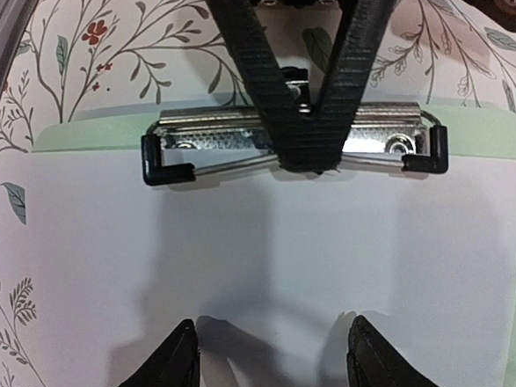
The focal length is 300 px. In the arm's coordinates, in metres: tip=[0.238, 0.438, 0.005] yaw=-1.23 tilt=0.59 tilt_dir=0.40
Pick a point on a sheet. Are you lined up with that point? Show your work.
Sheet: pixel (277, 251)
Going straight down, the gripper lands at: (273, 329)
Error right in the picture ≈ 0.002 m
Error up in the picture ≈ 0.029 m
Picture right, in the arm's axes = (cos(yaw), sin(yaw)) = (cos(-1.23), sin(-1.23)) = (0.334, -0.942)
Picture up, in the arm's axes = (-sin(yaw), cos(yaw)) = (0.942, 0.334)
Move = error right × picture right + error up × picture up = 0.002 × (0.334, -0.942) + 0.029 × (0.942, 0.334) = (0.028, 0.008) m
Goal = tip + move = (0.238, 0.438) + (0.028, 0.008) = (0.266, 0.446) m
Length of the move = √(0.028² + 0.008²) = 0.029 m
Lined up (within 0.02 m)? 0.029 ≥ 0.02, so no
